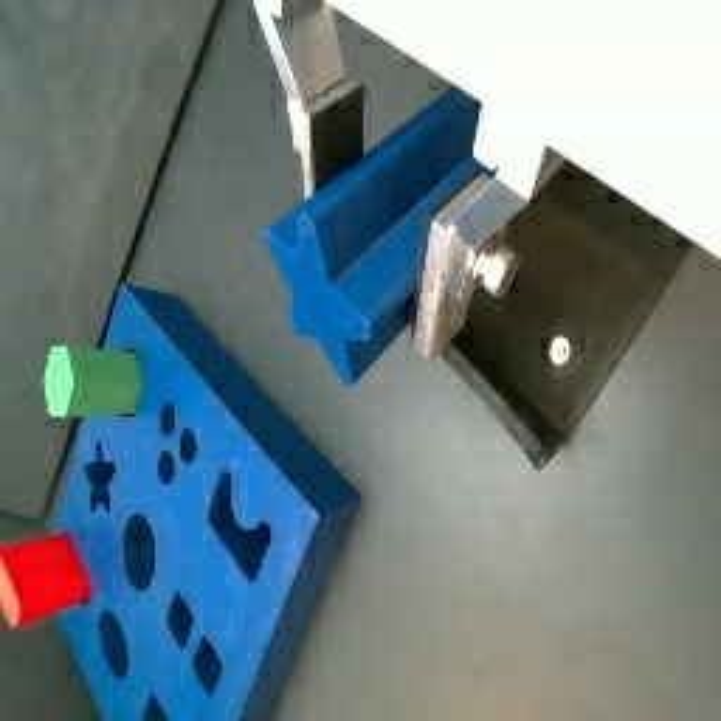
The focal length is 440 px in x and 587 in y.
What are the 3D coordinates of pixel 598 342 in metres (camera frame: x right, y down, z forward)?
(0.121, -0.008, 0.215)

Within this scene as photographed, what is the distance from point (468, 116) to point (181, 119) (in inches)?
12.85

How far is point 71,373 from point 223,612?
157mm

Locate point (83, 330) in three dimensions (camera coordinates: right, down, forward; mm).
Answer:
(-270, -25, 439)

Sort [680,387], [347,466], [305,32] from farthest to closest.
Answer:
1. [347,466]
2. [680,387]
3. [305,32]

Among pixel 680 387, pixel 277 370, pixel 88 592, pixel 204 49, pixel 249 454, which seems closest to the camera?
pixel 680 387

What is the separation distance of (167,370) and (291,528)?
13.6 centimetres

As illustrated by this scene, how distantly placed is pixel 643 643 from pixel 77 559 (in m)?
0.406

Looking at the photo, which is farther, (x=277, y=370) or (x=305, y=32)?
(x=277, y=370)

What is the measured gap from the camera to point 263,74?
1.143ft

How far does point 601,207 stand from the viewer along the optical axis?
0.212 metres

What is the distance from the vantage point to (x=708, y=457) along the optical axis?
19.8cm

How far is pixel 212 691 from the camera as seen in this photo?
0.290 metres

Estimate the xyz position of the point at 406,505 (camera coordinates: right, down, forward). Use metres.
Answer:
(0.034, 0.066, 0.273)

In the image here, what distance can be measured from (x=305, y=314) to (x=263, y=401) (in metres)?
0.192

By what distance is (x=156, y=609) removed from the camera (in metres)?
0.317

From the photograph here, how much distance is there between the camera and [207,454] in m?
0.295

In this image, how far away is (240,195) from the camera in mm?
356

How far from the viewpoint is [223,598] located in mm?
283

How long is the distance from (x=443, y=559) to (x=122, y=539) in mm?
248

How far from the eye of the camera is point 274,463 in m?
0.265

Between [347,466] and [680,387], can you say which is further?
[347,466]

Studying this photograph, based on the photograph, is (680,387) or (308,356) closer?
(680,387)
